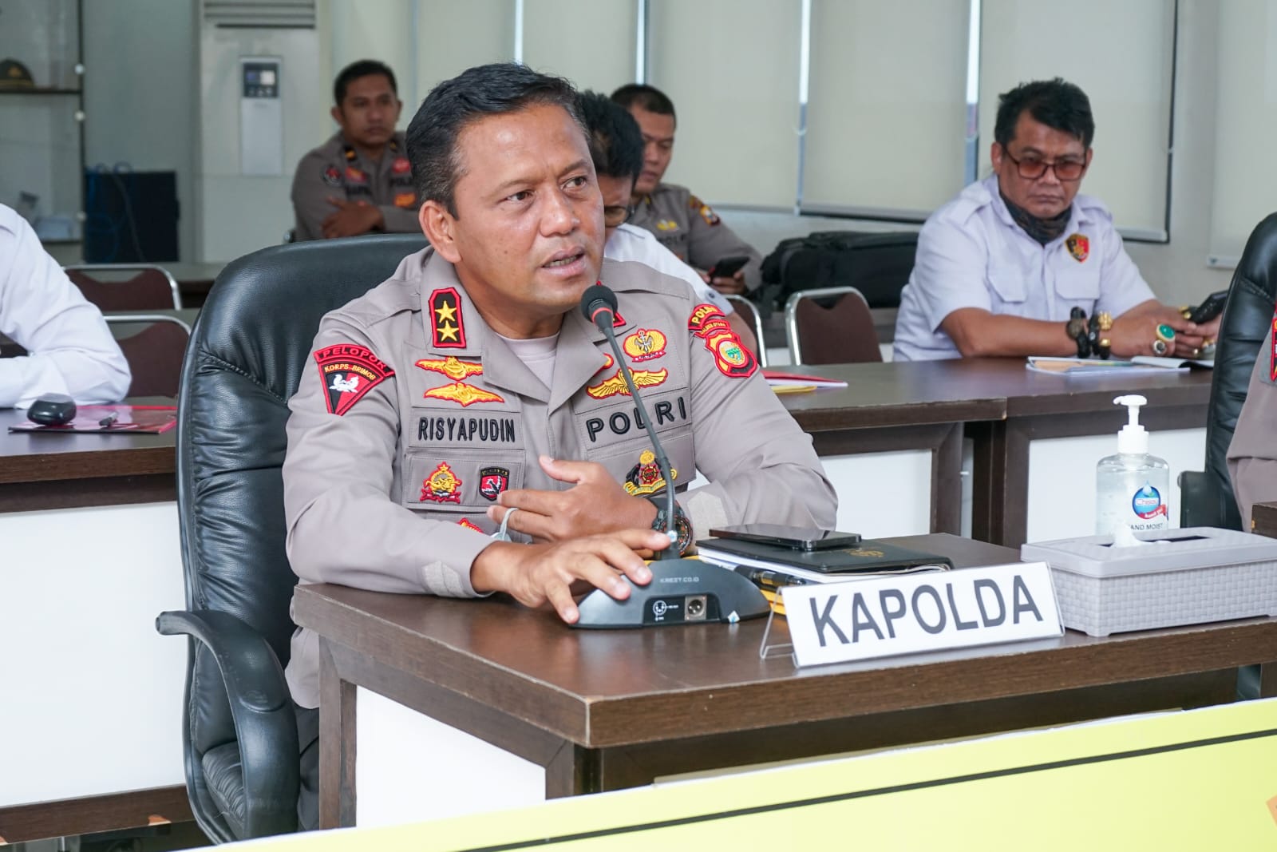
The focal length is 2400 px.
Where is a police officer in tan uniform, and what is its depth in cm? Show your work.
Position in the image: (519, 391)
Edges: (304, 820), (570, 85)
Size in the image = √((570 − 304)² + (820 − 85)²) = 782 px
Real size ≈ 82.5 cm
Depth = focal length × real size ÷ size in the image = 2400 × 82.5 ÷ 782 = 253.2 cm
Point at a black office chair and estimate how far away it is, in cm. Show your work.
Position in the image: (248, 520)
Edges: (217, 837), (278, 249)
Size in the image = √((278 − 217)² + (837 − 249)²) = 591 px
Real size ≈ 64.9 cm
Depth = focal length × real size ÷ size in the image = 2400 × 64.9 ÷ 591 = 263.6 cm
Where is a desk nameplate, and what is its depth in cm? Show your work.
Position in the image: (921, 613)
Edges: (791, 626), (1053, 598)
Size in the image = √((1053 − 791)² + (626 − 598)²) = 263 px
Real size ≈ 21.3 cm
Depth = focal length × real size ÷ size in the image = 2400 × 21.3 ÷ 263 = 194.4 cm
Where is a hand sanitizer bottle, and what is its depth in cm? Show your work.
Position in the image: (1132, 483)
Edges: (1129, 543), (1134, 394)
Size in the image = √((1134 − 1129)² + (543 − 394)²) = 149 px
Real size ≈ 15.0 cm
Depth = focal length × real size ÷ size in the image = 2400 × 15.0 ÷ 149 = 241.6 cm
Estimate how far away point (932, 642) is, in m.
1.933
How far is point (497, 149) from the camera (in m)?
2.530
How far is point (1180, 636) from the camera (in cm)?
199.9
